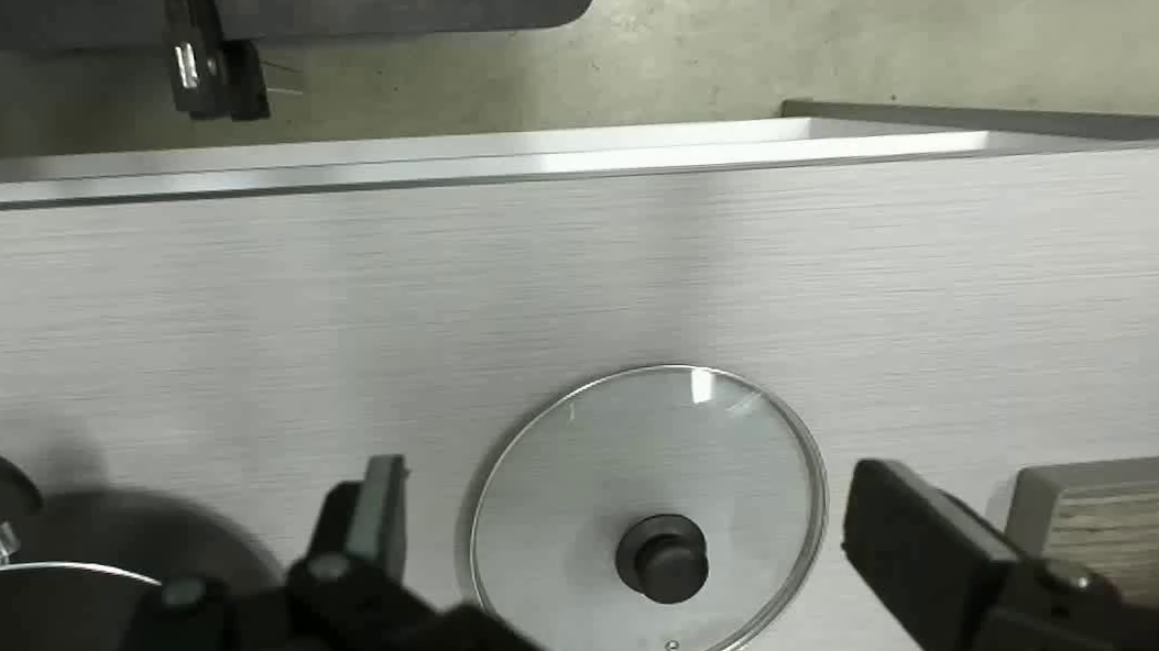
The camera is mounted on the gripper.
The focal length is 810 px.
estimated width of the dark knob: 2.3 inches
depth of the bench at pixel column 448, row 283: 19.0 inches
the dark knob distance from viewpoint: 19.9 inches
